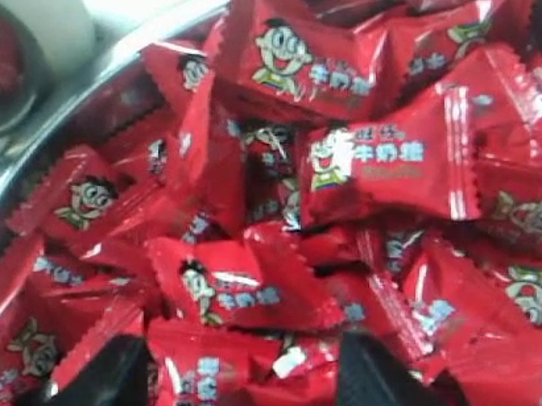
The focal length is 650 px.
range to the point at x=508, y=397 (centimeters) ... 13
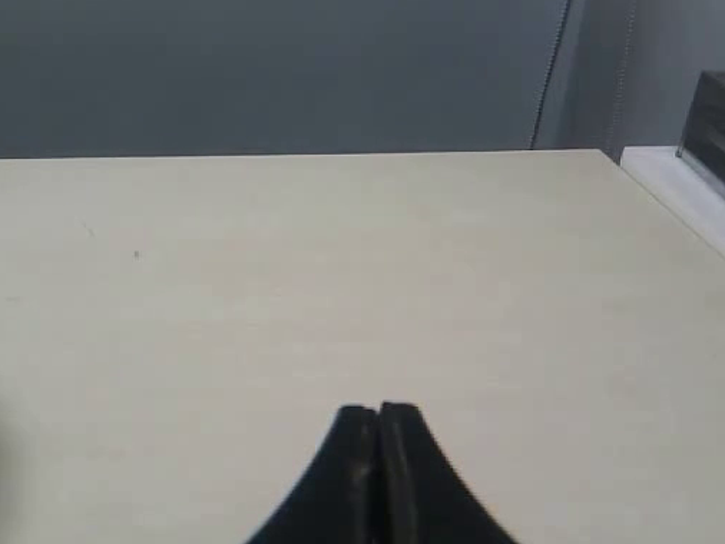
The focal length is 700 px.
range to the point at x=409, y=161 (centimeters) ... 67
